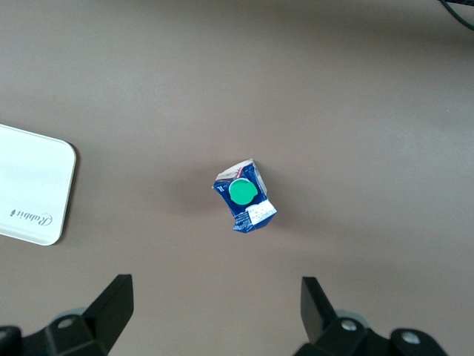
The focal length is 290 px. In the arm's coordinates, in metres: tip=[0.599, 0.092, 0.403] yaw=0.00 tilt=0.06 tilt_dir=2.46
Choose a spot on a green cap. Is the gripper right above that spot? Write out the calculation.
Green cap: pixel (242, 190)
Going straight down, the gripper lands at: (237, 211)
Offset right in the image ≈ 0.007 m
Offset up in the image ≈ 0.028 m
Image right, in the arm's axes = (cos(yaw), sin(yaw)) = (cos(0.00), sin(0.00)) = (1.000, 0.000)
Image up, in the arm's axes = (-sin(yaw), cos(yaw)) = (0.000, 1.000)
Move = offset right · image right + offset up · image up = 0.007 · (1.000, 0.000) + 0.028 · (0.000, 1.000) = (0.007, 0.028) m
Goal = tip + move = (0.599, 0.092) + (0.007, 0.028) = (0.606, 0.120) m
Distance to move = √(0.007² + 0.028²) = 0.029 m
Lined up (within 0.02 m)? 0.029 ≥ 0.02, so no
